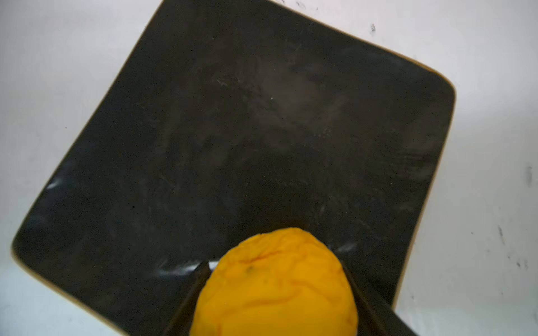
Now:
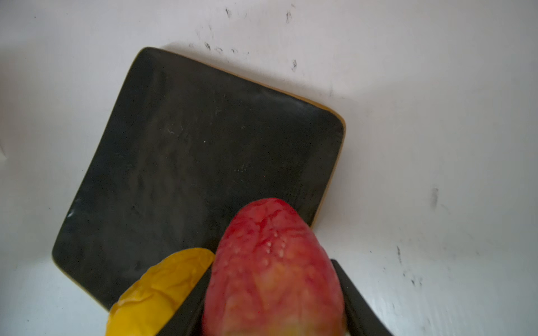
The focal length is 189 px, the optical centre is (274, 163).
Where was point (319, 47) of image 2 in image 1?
[398, 15]
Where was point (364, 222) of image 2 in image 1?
[462, 201]
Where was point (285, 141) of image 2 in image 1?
[381, 104]
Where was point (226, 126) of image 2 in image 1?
[301, 82]
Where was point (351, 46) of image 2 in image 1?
[432, 19]
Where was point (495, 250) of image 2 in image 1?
out of view
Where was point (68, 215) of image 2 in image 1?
[48, 186]
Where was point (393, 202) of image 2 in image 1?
[489, 180]
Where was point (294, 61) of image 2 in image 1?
[372, 25]
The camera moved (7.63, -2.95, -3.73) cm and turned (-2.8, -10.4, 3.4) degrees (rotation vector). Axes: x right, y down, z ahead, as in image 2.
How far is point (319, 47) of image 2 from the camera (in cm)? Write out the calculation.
In image 1: (398, 15)
Lens distortion: small, but non-square pixels can throw off triangulation
Depth: about 16.0 cm
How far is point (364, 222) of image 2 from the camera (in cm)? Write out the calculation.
In image 1: (462, 201)
Lens distortion: small
Without the rotation = (462, 201) rotated by (2.8, 10.4, -3.4) degrees = (547, 185)
Shift in x = 547 - 364 = 183 px
Pixels from centre = 547 - 274 = 273 px
Depth = (focal length * move right - pixels from centre * move ahead) / shift = (189 * 7.63 - 273 * (-3.73)) / 183 = (1442.07 - (-1018.29)) / 183 = 2460.36 / 183 = 13.4 cm
